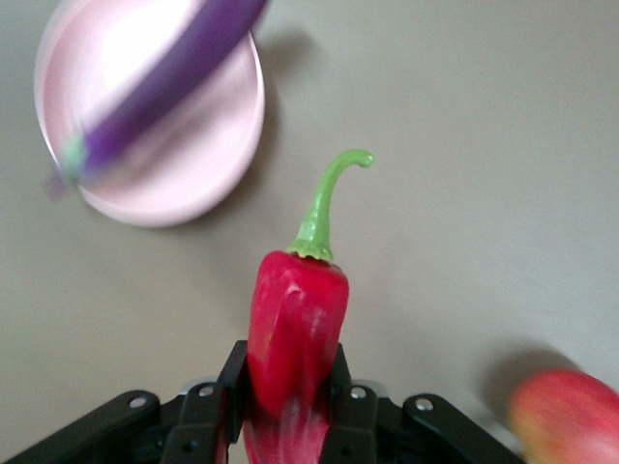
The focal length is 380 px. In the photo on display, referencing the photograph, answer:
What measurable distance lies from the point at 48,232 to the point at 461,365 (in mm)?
394

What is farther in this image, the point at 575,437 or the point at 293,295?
the point at 575,437

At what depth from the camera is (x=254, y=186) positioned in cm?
31.8

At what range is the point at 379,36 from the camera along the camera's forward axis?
0.291 metres

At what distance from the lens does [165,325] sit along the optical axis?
0.345m

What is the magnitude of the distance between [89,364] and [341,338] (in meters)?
0.250

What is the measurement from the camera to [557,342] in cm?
29.1

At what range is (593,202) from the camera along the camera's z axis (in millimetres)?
277

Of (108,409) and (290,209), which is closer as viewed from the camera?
(108,409)

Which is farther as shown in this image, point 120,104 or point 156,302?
point 156,302

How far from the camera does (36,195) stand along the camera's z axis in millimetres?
356

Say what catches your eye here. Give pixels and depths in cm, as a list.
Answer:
- chili (297, 319): 11.5 cm

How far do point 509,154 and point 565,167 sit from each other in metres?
0.041

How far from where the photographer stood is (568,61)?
0.271 m

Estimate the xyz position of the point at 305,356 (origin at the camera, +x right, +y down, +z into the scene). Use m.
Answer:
(-0.002, 0.038, 0.117)

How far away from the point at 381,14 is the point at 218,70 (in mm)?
134

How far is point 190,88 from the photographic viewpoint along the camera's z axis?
271mm

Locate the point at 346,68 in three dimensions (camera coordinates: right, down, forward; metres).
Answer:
(0.027, -0.134, 0.297)
